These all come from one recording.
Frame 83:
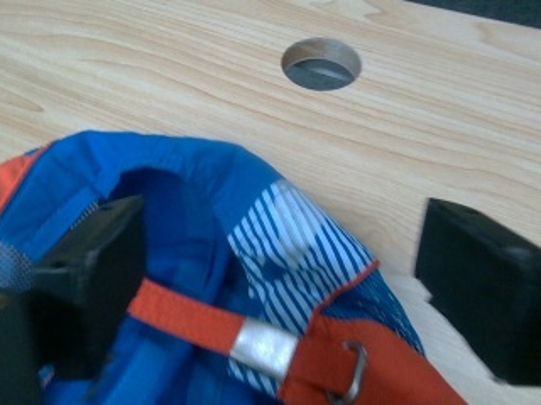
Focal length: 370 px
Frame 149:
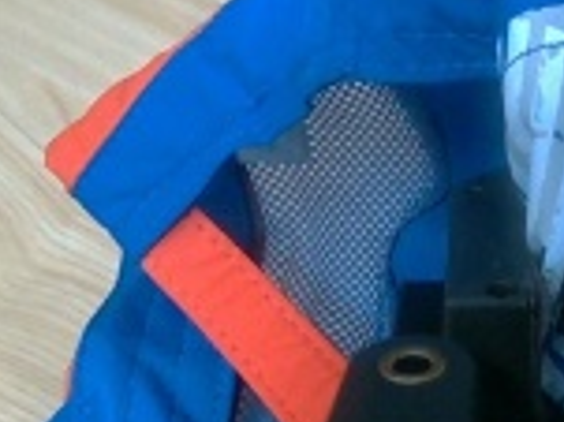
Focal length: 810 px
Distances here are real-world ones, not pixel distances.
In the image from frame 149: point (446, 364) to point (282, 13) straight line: 64 millimetres
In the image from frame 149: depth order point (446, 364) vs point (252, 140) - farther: Point (252, 140)
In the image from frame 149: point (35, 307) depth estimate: 239 millimetres
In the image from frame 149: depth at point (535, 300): 80 millimetres
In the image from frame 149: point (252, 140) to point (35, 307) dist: 139 millimetres
